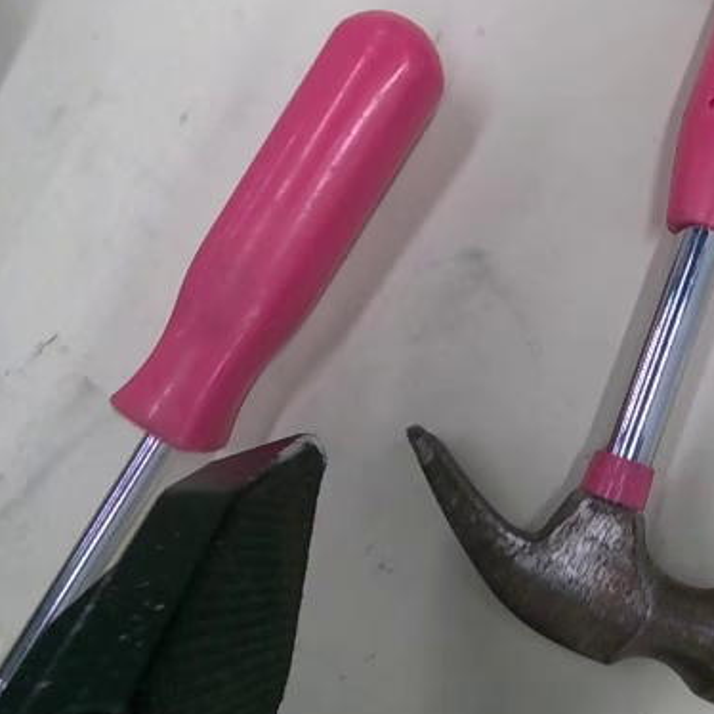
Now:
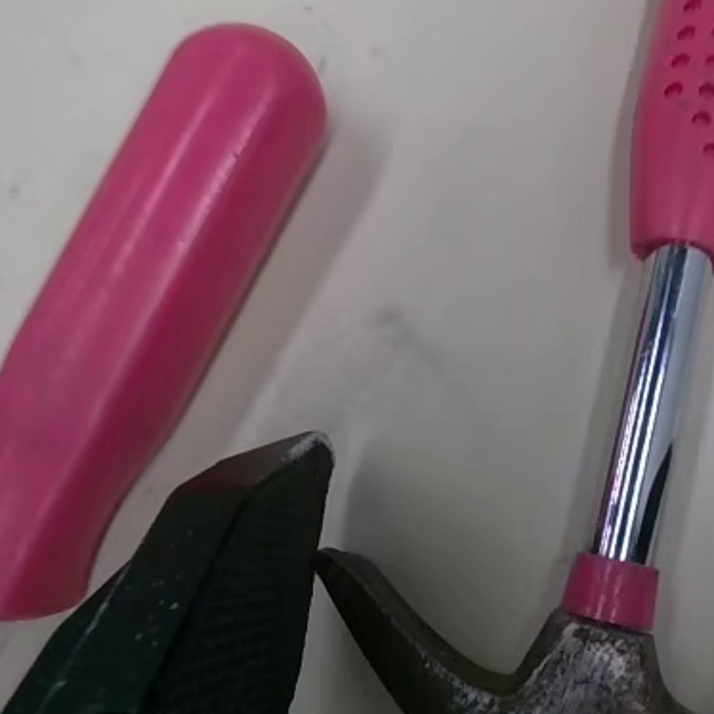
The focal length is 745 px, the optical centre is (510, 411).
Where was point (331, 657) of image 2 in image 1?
[410, 499]
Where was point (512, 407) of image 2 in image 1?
[561, 336]
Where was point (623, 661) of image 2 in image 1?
[620, 529]
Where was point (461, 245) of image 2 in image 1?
[535, 203]
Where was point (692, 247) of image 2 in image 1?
[712, 230]
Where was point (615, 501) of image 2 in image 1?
[629, 415]
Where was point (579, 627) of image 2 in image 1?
[591, 501]
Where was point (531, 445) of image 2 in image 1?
[573, 366]
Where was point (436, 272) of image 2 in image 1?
[513, 222]
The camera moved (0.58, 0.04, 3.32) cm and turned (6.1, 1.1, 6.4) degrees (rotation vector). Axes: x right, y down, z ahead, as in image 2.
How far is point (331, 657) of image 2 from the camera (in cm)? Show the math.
Match in image 1: (410, 499)
Lens distortion: small
Corrected for the turn = (410, 499) rotated by (-6.1, -1.1, -6.4) degrees = (409, 593)
Disparity in x = 409 − 331 = 78 px
Pixels from centre = 409 − 510 = -101 px
Depth = (focal length × move right − pixels from centre × move ahead) / disparity = (745 × 0.58 − (-101) × 3.32) / 78 = (432.1 − (-335.32)) / 78 = 767.42 / 78 = 9.8 cm
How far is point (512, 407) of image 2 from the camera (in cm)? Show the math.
Match in image 1: (561, 336)
Lens distortion: small
Corrected for the turn = (561, 336) rotated by (-6.1, -1.1, -6.4) degrees = (542, 411)
Disparity in x = 542 − 512 = 30 px
Pixels from centre = 542 − 510 = 32 px
Depth = (focal length × move right − pixels from centre × move ahead) / disparity = (745 × 0.58 − 32 × 3.32) / 30 = (432.1 − 106.24) / 30 = 325.86 / 30 = 10.9 cm
